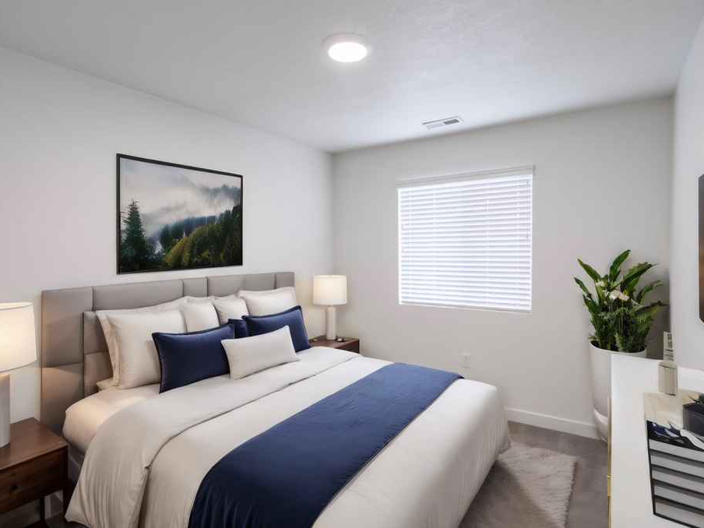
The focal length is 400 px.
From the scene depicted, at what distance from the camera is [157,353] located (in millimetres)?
2617

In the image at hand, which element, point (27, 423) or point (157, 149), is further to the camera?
point (157, 149)

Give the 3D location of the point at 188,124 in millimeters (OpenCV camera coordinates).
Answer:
(-1323, -1130, 3219)

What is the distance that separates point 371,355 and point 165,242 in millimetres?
2516

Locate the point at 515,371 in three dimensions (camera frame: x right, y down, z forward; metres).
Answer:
(1.51, 0.99, 3.62)

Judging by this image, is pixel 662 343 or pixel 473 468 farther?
pixel 662 343

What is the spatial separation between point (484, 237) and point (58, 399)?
3534 millimetres

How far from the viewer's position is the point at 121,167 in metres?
2.80

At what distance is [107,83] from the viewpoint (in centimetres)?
272

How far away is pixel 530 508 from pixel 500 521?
0.24m

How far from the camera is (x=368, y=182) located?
4.49 metres

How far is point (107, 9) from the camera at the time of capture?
190 centimetres

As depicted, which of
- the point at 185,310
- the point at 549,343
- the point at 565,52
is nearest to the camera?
the point at 565,52

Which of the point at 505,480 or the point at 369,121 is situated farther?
the point at 369,121

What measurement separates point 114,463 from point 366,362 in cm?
180

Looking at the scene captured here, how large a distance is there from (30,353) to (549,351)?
3688mm

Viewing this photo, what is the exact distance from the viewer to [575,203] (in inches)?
130

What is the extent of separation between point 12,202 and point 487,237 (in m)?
3.58

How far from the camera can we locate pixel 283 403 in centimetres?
236

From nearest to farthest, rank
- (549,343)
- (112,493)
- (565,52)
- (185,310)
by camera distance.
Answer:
(112,493), (565,52), (185,310), (549,343)

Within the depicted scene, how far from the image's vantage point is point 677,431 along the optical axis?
1.40 metres

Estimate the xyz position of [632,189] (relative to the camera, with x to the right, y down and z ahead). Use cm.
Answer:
(220, -58, 306)

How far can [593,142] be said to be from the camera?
3.20 m
